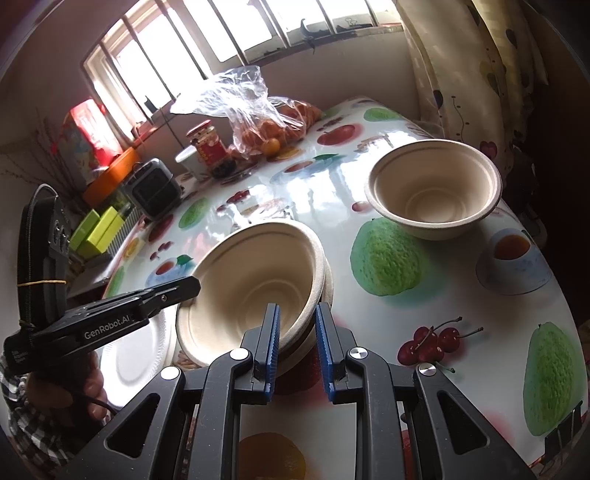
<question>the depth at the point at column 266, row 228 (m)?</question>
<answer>Somewhere near 0.194 metres.</answer>
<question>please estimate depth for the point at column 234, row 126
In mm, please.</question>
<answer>Approximately 456 millimetres.</answer>
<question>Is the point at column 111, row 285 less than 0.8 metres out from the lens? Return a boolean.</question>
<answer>true</answer>
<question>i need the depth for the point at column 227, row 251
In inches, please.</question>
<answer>Close to 8.0 inches.</answer>
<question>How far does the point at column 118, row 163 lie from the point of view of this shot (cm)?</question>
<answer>About 58.7 centimetres.</answer>
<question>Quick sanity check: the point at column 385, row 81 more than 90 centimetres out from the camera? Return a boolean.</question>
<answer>false</answer>
